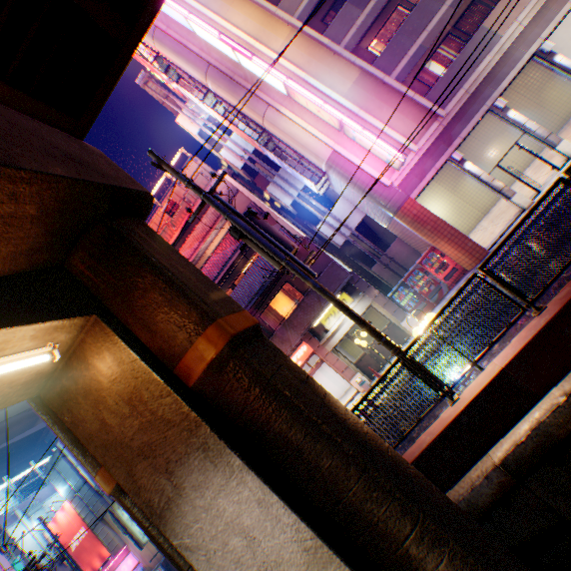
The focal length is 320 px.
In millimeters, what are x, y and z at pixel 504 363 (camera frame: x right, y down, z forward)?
(3906, 1393, 5851)

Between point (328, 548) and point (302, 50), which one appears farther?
point (302, 50)

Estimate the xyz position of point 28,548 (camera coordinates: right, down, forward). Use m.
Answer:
(-18.30, 18.67, 22.96)

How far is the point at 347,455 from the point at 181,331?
8.83 ft

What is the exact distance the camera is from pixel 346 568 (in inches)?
144

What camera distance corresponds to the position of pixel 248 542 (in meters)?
3.92

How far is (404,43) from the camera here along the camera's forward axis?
1540 centimetres

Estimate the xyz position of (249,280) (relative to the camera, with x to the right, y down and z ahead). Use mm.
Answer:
(-2052, -321, 17770)

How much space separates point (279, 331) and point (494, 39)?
56.2 feet

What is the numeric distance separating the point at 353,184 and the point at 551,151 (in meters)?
8.96

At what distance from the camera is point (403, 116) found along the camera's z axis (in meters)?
15.7

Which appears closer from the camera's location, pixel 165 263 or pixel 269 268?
pixel 165 263

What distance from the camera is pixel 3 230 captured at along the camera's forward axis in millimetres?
3275

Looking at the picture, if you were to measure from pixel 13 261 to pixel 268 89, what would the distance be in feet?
56.6

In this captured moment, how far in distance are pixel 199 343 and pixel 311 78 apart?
55.3 ft

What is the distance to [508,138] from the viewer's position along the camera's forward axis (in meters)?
21.3

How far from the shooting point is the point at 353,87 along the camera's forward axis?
16.2 m

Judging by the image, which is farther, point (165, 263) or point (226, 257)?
point (226, 257)

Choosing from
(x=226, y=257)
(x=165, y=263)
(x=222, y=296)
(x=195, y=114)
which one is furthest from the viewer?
(x=195, y=114)

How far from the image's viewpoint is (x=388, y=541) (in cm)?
393

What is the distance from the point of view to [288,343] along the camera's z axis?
16.6m

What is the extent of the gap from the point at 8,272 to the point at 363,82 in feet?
57.7

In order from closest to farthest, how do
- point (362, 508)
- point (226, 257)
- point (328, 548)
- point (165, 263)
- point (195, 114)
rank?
point (328, 548) → point (362, 508) → point (165, 263) → point (226, 257) → point (195, 114)
